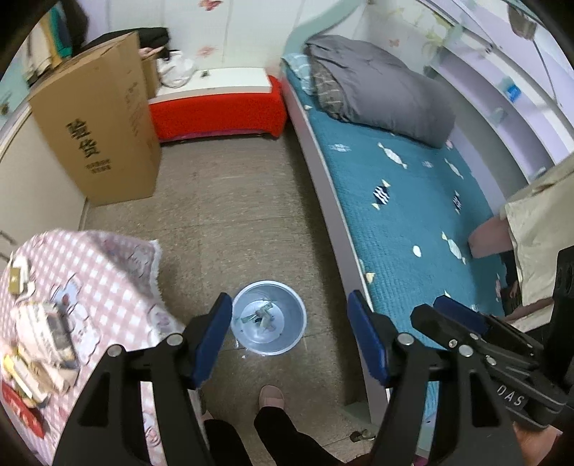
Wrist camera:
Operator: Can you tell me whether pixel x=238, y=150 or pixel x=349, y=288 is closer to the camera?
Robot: pixel x=349, y=288
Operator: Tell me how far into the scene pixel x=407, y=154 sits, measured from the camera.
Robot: roughly 92.2 cm
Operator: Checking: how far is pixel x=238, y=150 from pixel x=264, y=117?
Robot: roughly 26.3 cm
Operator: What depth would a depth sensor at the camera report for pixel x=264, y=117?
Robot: roughly 112.3 cm
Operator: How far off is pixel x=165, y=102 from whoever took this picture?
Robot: roughly 85.0 cm
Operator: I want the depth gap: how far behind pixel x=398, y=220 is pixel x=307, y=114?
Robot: roughly 17.8 cm
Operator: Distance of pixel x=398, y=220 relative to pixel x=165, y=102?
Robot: roughly 122.3 cm
